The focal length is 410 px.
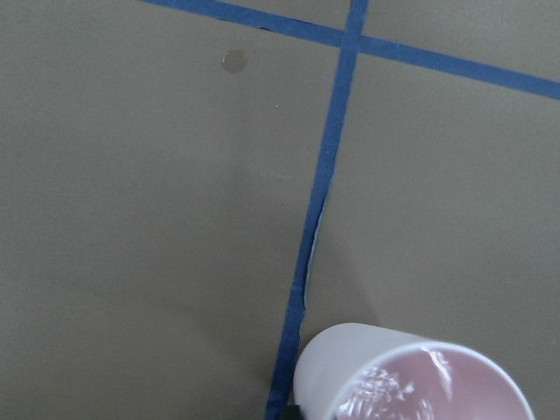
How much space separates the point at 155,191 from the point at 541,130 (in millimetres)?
212

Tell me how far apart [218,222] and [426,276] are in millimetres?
113

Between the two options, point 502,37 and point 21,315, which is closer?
point 21,315

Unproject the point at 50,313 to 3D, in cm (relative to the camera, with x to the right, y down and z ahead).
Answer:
(-11.5, 5.1, 20.3)

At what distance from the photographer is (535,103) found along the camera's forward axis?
22.6 centimetres

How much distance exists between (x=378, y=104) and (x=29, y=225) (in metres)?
0.192

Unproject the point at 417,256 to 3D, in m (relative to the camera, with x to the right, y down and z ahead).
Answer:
(0.073, 0.024, 0.216)

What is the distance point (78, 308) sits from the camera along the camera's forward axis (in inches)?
8.02

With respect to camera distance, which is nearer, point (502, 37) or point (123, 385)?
point (123, 385)

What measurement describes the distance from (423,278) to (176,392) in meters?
0.139

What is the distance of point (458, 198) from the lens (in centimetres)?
21.9

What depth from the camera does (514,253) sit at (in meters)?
0.219

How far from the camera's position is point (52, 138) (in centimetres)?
20.9

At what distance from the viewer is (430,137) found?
221mm

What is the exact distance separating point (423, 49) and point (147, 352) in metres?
0.217

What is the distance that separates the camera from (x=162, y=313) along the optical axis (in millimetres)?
206

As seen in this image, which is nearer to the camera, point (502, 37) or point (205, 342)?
point (205, 342)

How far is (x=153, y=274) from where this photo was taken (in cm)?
20.7

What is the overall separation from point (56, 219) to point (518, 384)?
255 millimetres

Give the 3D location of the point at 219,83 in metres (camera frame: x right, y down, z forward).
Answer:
(-0.032, -0.068, 0.216)

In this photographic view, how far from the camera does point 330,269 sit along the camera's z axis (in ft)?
0.697
